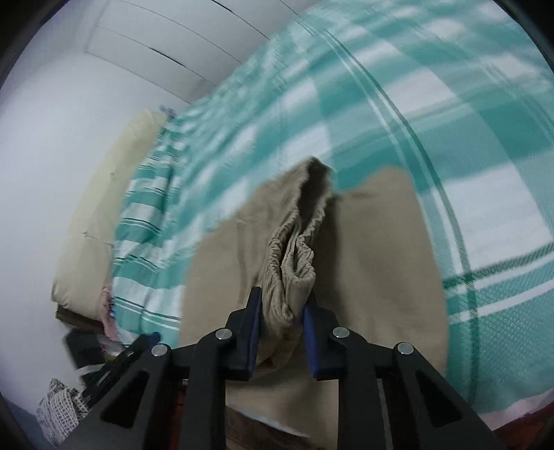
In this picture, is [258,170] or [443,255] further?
[258,170]

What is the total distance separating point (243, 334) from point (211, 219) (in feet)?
1.22

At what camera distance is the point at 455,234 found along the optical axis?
0.11 meters

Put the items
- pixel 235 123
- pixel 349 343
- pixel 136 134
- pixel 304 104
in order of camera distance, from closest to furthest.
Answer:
pixel 349 343 → pixel 304 104 → pixel 235 123 → pixel 136 134

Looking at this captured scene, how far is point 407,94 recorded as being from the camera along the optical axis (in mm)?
171

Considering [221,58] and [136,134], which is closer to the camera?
[136,134]

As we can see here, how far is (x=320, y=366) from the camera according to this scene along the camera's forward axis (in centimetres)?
6.4

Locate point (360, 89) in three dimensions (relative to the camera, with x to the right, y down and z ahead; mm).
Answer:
(113, -208, 230)

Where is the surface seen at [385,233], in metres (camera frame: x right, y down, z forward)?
(0.070, -0.003, 0.130)

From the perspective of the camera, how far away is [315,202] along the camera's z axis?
154mm

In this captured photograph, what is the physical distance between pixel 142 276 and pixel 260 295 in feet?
2.24

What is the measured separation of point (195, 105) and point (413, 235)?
1611 millimetres

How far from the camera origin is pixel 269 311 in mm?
106

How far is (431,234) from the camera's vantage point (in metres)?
0.12

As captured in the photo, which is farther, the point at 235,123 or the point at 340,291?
the point at 235,123

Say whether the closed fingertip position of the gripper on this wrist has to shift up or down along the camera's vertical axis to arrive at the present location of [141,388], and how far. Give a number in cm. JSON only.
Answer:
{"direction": "down", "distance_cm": 1.7}

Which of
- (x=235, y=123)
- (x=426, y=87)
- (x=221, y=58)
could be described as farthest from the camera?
(x=221, y=58)

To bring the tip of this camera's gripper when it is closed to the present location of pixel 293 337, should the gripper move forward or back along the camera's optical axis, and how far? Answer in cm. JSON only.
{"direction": "back", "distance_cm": 2.0}

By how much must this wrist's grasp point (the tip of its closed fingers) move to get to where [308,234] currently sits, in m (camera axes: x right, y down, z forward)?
(0.017, -0.038, 0.004)

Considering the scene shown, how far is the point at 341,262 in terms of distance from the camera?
145 millimetres

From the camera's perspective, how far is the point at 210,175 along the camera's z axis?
20.56 inches

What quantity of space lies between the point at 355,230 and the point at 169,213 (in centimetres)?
77.5

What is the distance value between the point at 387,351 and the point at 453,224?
102 mm

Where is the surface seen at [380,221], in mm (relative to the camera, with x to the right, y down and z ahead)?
(68, -11, 134)

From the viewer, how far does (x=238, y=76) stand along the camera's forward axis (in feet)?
3.21

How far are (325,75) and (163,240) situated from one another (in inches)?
27.51

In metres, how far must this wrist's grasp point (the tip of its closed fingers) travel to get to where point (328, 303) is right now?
0.04
